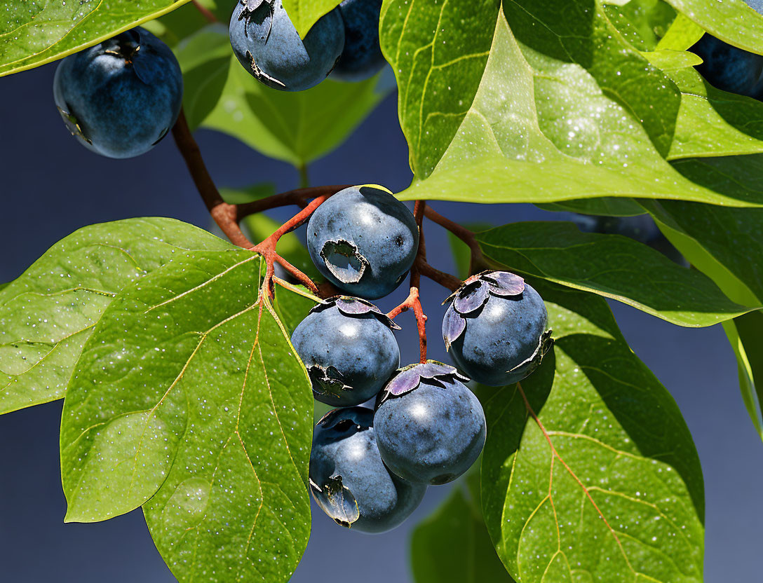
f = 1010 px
Work out how long the green leaf at (x=609, y=271) is. (in millimetres) No need to be exact. Say it as you would aloud.
Answer: thirty-four millimetres
I'm wondering whether the cluster of blueberries at (x=367, y=366) is less wide than 10 millimetres. Return a boolean.
Answer: false
gripper aperture needed for the blueberry at (x=120, y=94)? (in millimetres) No need to be exact. Say it as you would aloud.
Answer: fourteen millimetres
How wide should I open the fingers to get around the sunlit leaf at (x=193, y=422)? (in millimetres) No need to be exact. Say it as you would aloud.
Answer: twenty-eight millimetres
